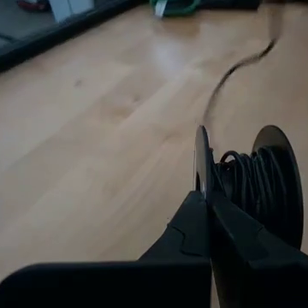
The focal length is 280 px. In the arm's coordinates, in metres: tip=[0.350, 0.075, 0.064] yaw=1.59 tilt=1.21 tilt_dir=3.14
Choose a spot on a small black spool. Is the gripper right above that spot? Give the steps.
Small black spool: pixel (256, 192)
Spot straight below the gripper: (196, 278)
Offset right in the image ~ 0.024 m
Offset up in the image ~ 0.015 m
Image right, in the arm's axes = (cos(yaw), sin(yaw)) = (cos(1.59), sin(1.59)) = (-0.019, 1.000)
Image up, in the arm's axes = (-sin(yaw), cos(yaw)) = (-1.000, -0.019)
Move = offset right * image right + offset up * image up = 0.024 * (-0.019, 1.000) + 0.015 * (-1.000, -0.019) = (-0.015, 0.024) m
Target = tip + move = (0.350, 0.075) + (-0.015, 0.024) = (0.335, 0.099) m
Length of the move = sqrt((-0.015)**2 + 0.024**2) = 0.028 m
Lined up (within 0.02 m)? 0.028 >= 0.02, so no
